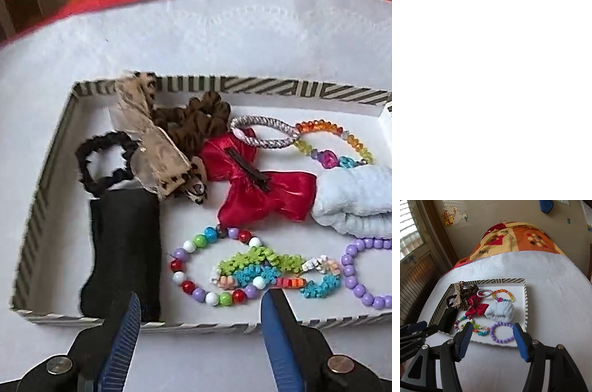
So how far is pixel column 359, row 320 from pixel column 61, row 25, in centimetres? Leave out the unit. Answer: 42.8
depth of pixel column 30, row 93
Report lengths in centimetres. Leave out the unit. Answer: 34.9
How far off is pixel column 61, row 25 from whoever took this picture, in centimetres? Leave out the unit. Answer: 36.6
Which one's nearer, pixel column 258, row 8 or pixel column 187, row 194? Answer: pixel column 187, row 194
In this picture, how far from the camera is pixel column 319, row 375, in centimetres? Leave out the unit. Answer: 7.2
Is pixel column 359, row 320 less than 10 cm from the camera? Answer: no
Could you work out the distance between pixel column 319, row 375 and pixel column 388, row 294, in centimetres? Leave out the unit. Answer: 20.5
